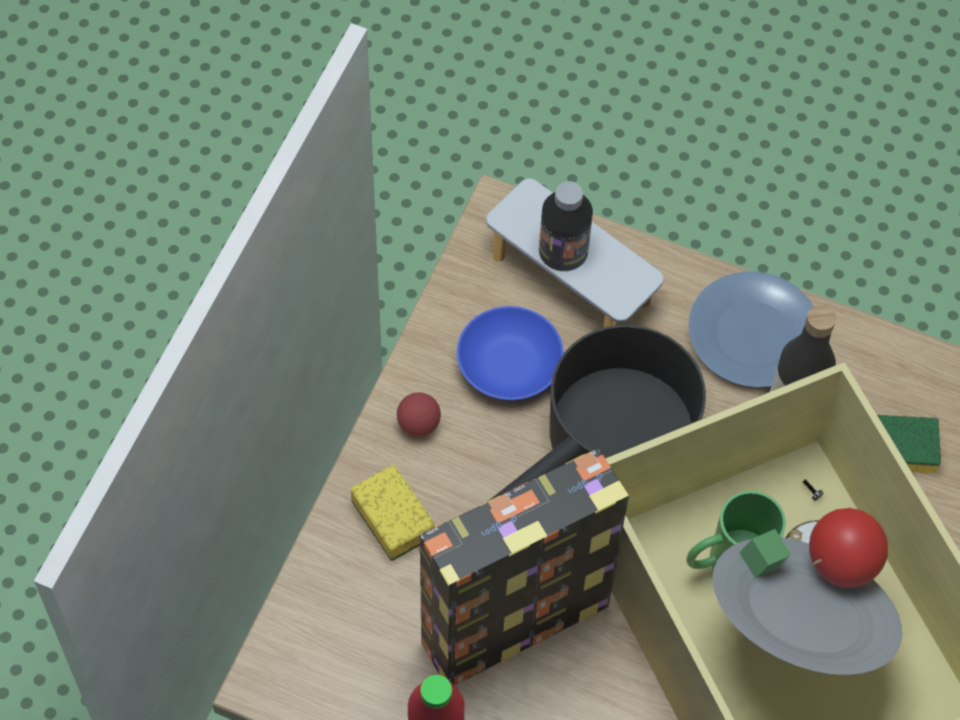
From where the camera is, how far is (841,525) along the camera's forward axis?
218.7 centimetres

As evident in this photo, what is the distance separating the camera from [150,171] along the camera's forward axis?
335.2cm

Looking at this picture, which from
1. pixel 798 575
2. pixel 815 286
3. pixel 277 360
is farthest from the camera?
pixel 815 286

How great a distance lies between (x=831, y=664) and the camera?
211.9 cm

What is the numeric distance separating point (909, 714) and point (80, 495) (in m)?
1.32

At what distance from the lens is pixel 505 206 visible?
8.180 feet

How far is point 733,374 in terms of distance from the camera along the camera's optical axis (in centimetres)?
245.5

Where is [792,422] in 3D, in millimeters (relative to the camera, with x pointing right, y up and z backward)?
(341, -68, -2346)

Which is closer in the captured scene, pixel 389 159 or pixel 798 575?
pixel 798 575

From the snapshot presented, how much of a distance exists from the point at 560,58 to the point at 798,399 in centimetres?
130.6

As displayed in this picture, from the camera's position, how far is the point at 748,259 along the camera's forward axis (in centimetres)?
329.4

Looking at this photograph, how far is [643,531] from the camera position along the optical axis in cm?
236.9

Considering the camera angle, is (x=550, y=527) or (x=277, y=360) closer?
(x=550, y=527)

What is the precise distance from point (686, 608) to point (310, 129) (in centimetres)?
67.1

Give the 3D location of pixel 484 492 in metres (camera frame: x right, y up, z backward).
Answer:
(0.005, -0.147, -2.392)

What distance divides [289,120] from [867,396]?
4.181ft

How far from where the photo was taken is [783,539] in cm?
226.0
